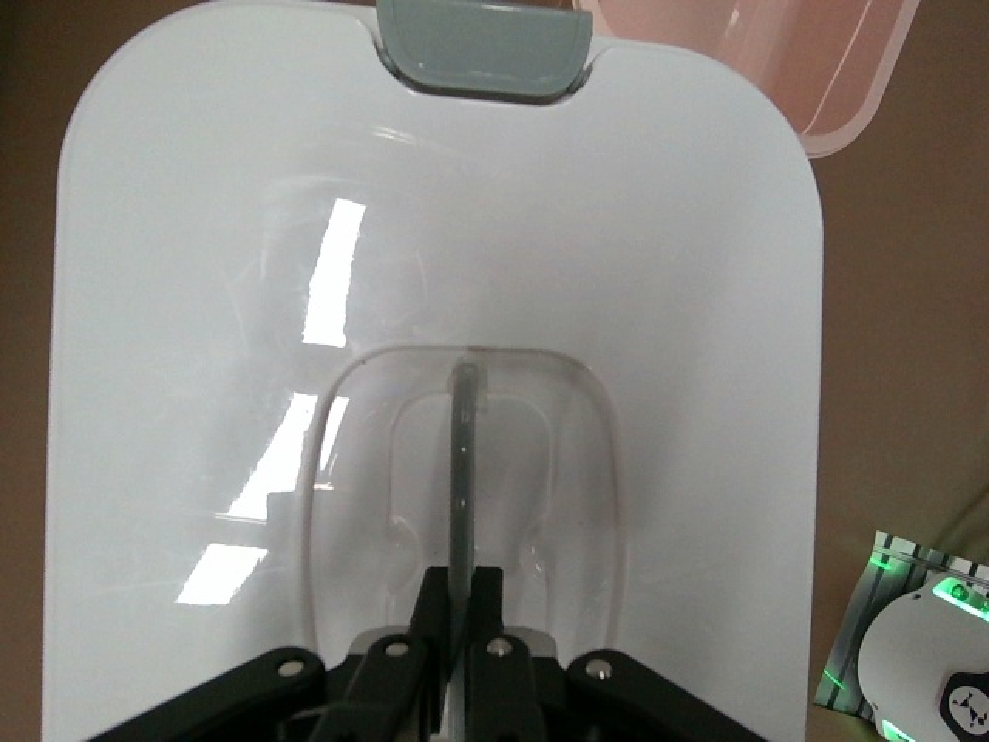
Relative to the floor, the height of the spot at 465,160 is 337 mm.
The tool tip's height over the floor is 356 mm.
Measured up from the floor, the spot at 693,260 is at 344 mm.
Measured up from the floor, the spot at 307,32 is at 339 mm.
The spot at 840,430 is 0 mm above the floor.
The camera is 512 mm above the floor.
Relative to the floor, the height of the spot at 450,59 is 344 mm.
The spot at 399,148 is 335 mm above the floor.
